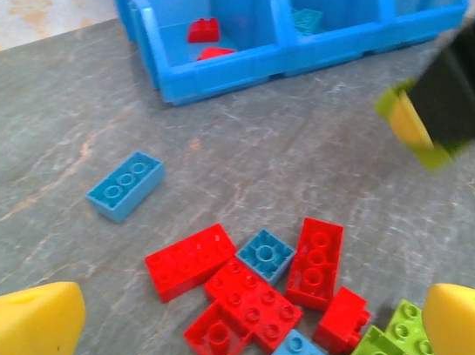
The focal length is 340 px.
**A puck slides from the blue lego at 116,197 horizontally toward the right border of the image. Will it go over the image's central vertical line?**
yes

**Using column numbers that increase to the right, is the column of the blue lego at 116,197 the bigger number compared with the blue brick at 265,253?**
no

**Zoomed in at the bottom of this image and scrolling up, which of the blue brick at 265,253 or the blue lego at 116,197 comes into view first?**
the blue brick

